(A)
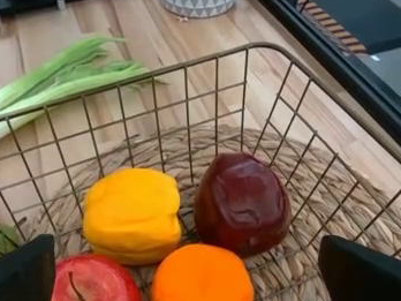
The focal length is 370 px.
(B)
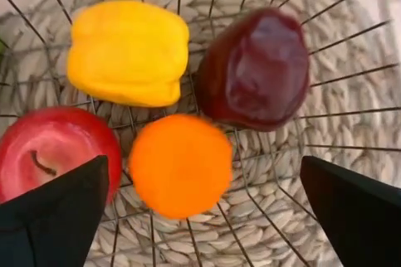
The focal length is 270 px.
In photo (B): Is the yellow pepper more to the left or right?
Left.
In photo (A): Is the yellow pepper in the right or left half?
Left.
